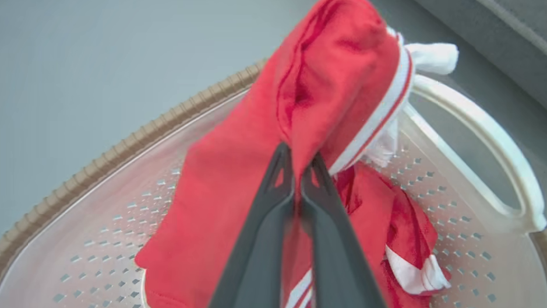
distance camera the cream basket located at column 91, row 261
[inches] About 8.3in from the camera.
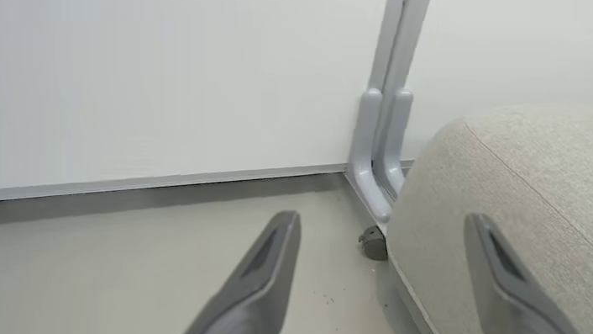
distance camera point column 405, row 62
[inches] About 27.7in from the camera.
